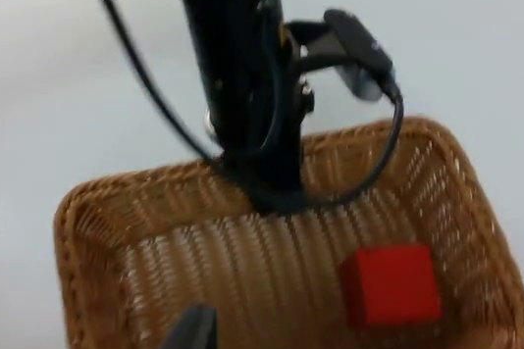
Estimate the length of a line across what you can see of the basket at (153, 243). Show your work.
True span: about 33.7 cm
Edge pixels: (66, 322), (504, 238)
Span in the image = sqrt((504 - 66)^2 + (322 - 238)^2) = 446 px
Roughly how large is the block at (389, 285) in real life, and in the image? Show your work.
True span: about 7.6 cm
Edge pixels: (341, 291), (435, 281)
Span in the image = sqrt((435 - 341)^2 + (291 - 281)^2) = 95 px
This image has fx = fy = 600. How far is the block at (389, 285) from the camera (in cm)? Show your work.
Depth = focal length * true span / span in the image = 600 * 7.6 / 95 = 48.0 cm
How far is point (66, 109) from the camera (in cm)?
57.8
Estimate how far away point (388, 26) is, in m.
0.673
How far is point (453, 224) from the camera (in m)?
0.511
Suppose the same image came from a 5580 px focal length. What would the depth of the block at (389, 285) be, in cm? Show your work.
Depth = focal length * true span / span in the image = 5580 * 7.6 / 95 = 446.4 cm
